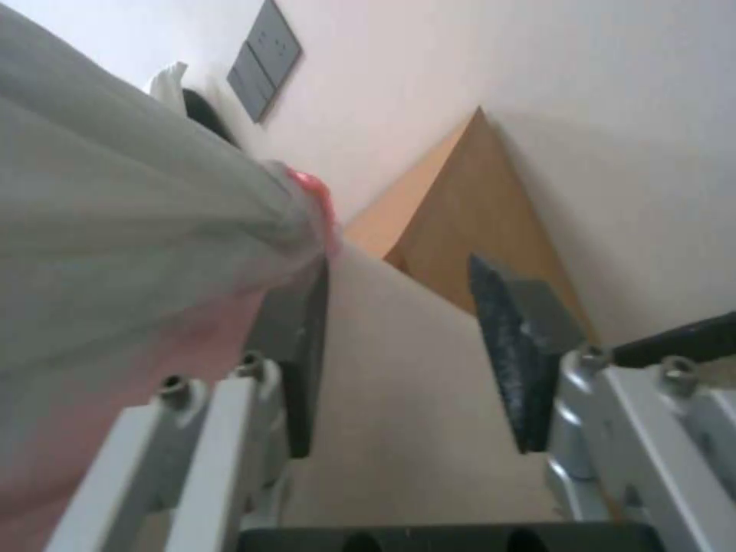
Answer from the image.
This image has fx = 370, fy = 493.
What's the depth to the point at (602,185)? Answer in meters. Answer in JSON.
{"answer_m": 0.542}

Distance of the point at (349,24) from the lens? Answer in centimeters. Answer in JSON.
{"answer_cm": 60.5}

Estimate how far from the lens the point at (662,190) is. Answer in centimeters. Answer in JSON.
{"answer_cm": 51.3}

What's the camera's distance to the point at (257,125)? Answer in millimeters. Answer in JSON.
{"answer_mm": 777}

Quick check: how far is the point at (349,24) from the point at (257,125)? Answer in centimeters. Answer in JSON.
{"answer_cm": 27.3}

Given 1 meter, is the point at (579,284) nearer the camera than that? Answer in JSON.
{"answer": true}

